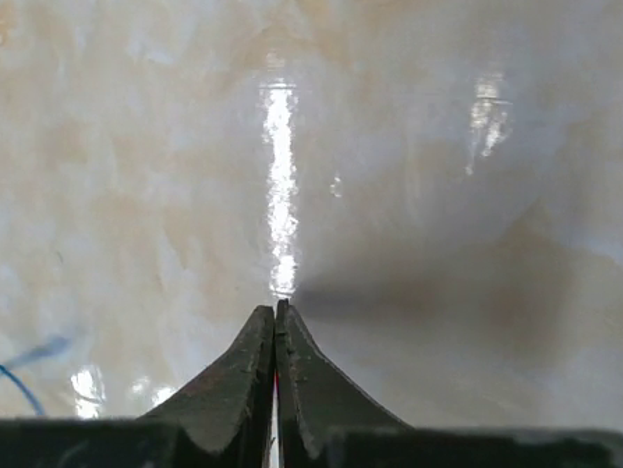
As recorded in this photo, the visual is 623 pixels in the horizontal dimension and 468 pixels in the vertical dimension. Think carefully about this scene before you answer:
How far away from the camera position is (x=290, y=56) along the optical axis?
0.137m

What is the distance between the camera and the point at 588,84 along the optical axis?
10.8 cm

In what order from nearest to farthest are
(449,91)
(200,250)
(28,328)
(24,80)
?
1. (449,91)
2. (200,250)
3. (24,80)
4. (28,328)

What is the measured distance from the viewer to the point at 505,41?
113 mm

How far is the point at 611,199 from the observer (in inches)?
4.36

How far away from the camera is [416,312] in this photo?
0.447ft

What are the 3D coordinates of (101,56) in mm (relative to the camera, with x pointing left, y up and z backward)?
(65, 55, -167)

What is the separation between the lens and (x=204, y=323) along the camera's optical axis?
0.171 m

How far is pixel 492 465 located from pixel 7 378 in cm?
25.6

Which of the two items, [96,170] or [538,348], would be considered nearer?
[538,348]

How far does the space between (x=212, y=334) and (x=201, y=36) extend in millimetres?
88

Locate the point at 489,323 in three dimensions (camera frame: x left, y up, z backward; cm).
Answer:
(-4.1, -2.1, -12.8)

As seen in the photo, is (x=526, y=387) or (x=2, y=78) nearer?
(x=526, y=387)

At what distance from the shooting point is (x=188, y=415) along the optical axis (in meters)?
0.075

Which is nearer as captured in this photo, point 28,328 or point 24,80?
point 24,80

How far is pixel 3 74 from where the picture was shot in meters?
0.191

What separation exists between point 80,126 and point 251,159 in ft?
0.225

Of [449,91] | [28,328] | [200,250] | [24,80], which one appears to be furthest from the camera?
[28,328]

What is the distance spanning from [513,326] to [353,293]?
40 mm

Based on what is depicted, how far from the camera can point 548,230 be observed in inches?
4.63

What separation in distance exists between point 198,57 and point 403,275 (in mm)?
81

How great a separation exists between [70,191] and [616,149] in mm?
164

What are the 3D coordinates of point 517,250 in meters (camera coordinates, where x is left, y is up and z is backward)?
(-0.045, -0.004, -0.121)
